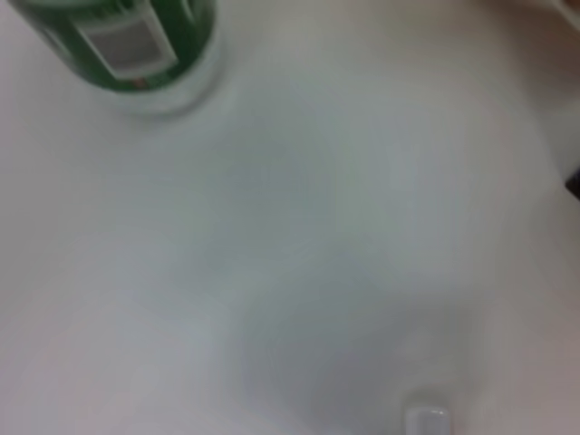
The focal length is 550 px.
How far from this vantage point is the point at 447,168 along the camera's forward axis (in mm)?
216

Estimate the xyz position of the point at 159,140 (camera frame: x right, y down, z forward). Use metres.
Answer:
(-0.054, -0.031, 0.219)

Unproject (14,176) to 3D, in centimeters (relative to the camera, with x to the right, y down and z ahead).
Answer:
(-11.1, -1.7, 21.8)

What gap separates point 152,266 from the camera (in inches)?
8.31

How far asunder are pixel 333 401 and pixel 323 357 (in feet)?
0.05

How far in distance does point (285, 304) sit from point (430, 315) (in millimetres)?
54

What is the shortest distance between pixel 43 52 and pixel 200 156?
7.8cm

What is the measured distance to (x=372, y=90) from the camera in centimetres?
22.1

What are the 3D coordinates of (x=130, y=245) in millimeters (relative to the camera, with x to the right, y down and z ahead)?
(-64, 10, 213)

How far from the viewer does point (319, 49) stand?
0.22 meters

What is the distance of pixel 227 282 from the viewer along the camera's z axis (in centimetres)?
21.0

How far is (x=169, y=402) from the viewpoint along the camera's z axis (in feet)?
0.67

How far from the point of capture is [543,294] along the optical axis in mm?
206

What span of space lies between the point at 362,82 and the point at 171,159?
8.2cm

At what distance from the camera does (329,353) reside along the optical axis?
0.672ft

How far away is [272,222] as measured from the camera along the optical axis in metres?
0.21

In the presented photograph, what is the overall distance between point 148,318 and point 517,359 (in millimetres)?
138

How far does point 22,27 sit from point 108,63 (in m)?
0.08
